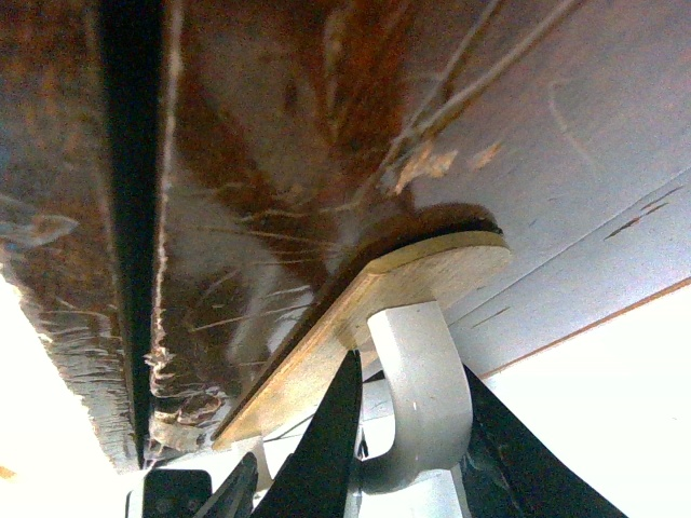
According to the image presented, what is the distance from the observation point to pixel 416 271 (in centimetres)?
6.4

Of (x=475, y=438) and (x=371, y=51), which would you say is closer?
(x=371, y=51)

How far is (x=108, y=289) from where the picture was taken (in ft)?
0.204

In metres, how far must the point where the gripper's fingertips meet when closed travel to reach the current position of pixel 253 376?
0.031

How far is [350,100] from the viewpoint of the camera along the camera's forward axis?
0.038 meters

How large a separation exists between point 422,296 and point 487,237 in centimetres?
1.5

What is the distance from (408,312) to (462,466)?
0.032 metres

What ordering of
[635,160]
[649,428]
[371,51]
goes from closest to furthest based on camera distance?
[371,51] → [635,160] → [649,428]

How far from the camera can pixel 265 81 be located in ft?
0.110

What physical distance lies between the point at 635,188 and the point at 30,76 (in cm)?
7.8

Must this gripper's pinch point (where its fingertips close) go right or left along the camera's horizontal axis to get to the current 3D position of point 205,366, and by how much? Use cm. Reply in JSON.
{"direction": "left", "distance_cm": 3.8}

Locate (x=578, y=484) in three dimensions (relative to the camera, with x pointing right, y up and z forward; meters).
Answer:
(0.034, -0.032, 0.061)

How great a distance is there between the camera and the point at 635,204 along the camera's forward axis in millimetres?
72

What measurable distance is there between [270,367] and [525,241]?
63 mm

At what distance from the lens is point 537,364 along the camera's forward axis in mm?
233

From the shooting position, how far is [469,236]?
0.063 m

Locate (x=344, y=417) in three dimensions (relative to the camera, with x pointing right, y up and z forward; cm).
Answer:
(0.0, -2.6, 7.2)

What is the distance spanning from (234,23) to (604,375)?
0.224m

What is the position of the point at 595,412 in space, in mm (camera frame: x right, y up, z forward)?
(119, -71, 203)

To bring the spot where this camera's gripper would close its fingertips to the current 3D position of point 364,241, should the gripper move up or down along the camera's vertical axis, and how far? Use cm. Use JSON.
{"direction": "up", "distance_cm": 2.6}

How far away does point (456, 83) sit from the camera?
1.54 inches

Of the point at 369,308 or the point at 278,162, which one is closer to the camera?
the point at 278,162

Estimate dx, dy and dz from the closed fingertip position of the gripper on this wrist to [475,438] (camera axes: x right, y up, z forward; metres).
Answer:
(0.014, -0.007, -0.028)

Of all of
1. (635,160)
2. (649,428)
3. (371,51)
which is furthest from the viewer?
(649,428)

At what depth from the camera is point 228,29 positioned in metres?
0.030

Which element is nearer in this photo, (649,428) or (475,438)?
(475,438)

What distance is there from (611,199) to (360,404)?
54 mm
